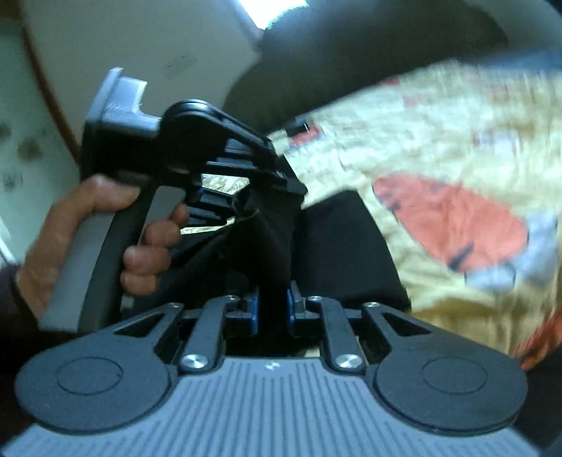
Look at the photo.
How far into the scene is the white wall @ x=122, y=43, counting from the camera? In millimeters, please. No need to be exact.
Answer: roughly 984 mm
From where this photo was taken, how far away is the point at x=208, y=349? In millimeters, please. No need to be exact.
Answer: roughly 60 mm
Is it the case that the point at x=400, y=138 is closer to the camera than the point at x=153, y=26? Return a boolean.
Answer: true
